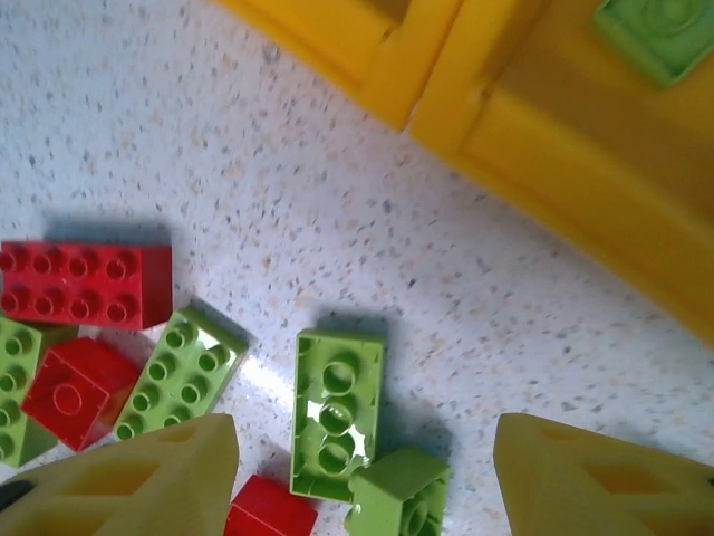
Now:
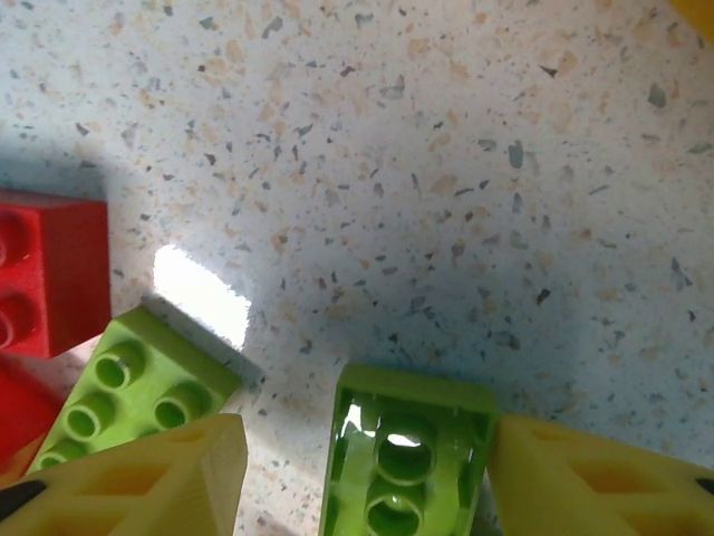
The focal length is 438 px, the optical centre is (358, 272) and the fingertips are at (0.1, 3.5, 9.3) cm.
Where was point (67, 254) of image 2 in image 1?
[152, 273]
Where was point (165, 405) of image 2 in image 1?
[204, 357]
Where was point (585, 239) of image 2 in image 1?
[430, 249]
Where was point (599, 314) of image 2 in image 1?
[444, 291]
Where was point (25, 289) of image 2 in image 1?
[132, 292]
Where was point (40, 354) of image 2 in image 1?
[138, 327]
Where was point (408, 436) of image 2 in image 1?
[342, 367]
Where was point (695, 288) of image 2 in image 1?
[493, 272]
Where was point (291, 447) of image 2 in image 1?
[279, 388]
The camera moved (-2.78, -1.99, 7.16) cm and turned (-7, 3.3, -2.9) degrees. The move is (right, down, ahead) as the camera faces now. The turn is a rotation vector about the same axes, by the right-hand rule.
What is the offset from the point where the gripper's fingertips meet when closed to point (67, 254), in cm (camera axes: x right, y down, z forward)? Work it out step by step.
Same point in image 1: (152, 273)
Lens distortion: small
Corrected for the turn = (152, 273) rotated by (7, -3.3, 2.9) degrees = (120, 207)
Disparity in x = 120 - 67 = 53 px
Pixels from centre = 120 - 358 = -238 px
Depth = (focal length * move right - pixels from centre * move ahead) / disparity = (438 * (-2.78) - (-238) * 7.16) / 53 = (-1217.64 - (-1704.08)) / 53 = 486.44 / 53 = 9.2 cm
Right of the camera = (x - centre x) * depth / focal length = (67 - 358) * 9.2 / 438 = -6.1 cm
Down from the camera = (y - centre y) * depth / focal length = (254 - 272) * 9.2 / 438 = -0.4 cm
Offset = (right, down, depth) - fingertips = (-6.1, -0.4, 9.2) - (0.1, 3.5, 9.3) = (-6.2, -3.9, -0.1) cm
Would closing now pinch that exact spot? no
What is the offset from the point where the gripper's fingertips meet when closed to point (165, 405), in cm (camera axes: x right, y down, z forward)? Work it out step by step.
Same point in image 1: (204, 357)
Lens distortion: small
Corrected for the turn = (204, 357) rotated by (7, -3.3, 2.9) degrees = (175, 295)
Disparity in y = 295 - 405 = -110 px
Pixels from centre = 295 - 272 = 23 px
Depth = (focal length * move down - pixels from centre * move ahead) / disparity = (438 * (-1.99) - 23 * 7.16) / (-110) = (-871.62 - 164.68) / (-110) = -1036.3 / (-110) = 9.4 cm
Right of the camera = (x - centre x) * depth / focal length = (165 - 358) * 9.4 / 438 = -4.1 cm
Down from the camera = (y - centre y) * depth / focal length = (405 - 272) * 9.4 / 438 = 2.9 cm
Offset = (right, down, depth) - fingertips = (-4.1, 2.9, 9.4) - (0.1, 3.5, 9.3) = (-4.2, -0.6, 0.1) cm
Would closing now pinch that exact spot? maybe
